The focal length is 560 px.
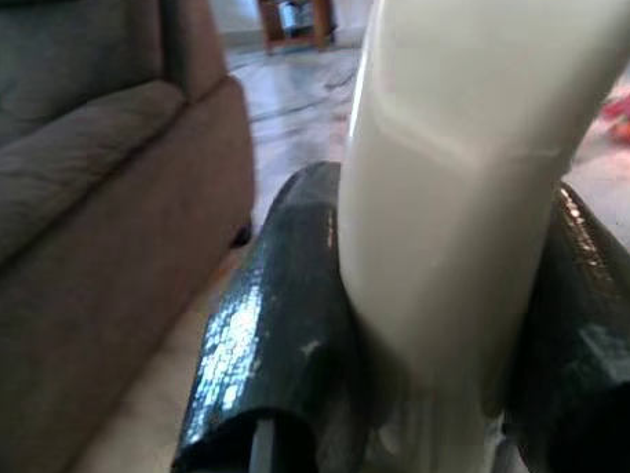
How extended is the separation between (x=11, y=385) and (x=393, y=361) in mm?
952

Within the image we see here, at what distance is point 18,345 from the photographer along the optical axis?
87.6cm

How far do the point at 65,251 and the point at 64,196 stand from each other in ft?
0.281

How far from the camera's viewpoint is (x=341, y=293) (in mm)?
68

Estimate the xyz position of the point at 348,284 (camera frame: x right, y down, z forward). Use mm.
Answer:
(4, 6, 68)

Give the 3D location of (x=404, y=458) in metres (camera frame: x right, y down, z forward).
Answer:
(0.012, 0.028, 0.073)

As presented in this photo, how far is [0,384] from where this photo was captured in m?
0.871

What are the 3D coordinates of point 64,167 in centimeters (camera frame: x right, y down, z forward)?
(-39.6, -11.1, 90.9)

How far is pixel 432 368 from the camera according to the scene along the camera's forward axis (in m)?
0.065

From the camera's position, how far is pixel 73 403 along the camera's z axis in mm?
959

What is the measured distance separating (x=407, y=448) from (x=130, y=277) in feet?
3.339

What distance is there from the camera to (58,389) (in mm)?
927

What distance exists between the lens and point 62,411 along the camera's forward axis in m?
0.943

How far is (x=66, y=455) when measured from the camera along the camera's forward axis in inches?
38.50

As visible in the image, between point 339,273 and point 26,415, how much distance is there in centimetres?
97.4

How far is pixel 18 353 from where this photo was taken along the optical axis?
2.881ft

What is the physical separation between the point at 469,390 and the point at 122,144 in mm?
1006
